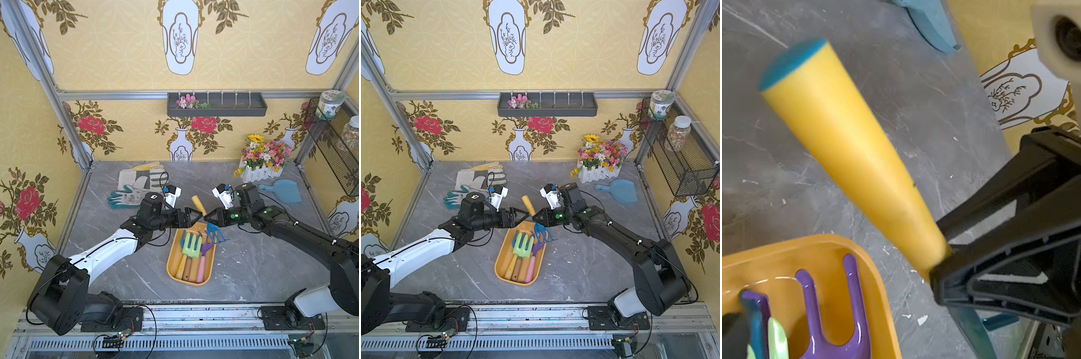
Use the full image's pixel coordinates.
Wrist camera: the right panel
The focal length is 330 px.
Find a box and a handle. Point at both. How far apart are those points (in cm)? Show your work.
Box: at (730, 264), depth ≈ 17.2 cm
Handle: at (848, 136), depth ≈ 9.6 cm
Difference in the image plane ≈ 9.5 cm
Depth difference = 17.2 − 9.6 = 7.6 cm
Total distance = √(difference in the image plane² + depth difference²) = √(9.5² + 7.6²) = 12.2 cm
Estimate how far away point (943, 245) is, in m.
0.13
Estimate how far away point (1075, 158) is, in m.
0.15
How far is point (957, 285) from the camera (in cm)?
13.3
